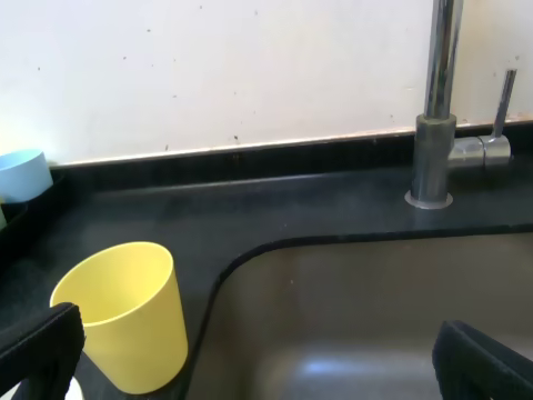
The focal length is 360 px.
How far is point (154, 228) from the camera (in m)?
0.444
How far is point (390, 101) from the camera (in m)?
0.455
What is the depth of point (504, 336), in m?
0.417
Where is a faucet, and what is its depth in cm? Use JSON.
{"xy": [443, 153], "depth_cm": 37.1}
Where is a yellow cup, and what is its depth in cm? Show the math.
Position in the image: (120, 285)
Edges: (93, 256), (177, 371)
Apparent size = sqrt((177 - 93)^2 + (371 - 256)^2) = 142 px
Real size ≈ 10.2 cm
Distance from the camera = focal length * real size / apparent size = 360 * 10.2 / 142 = 25.9 cm
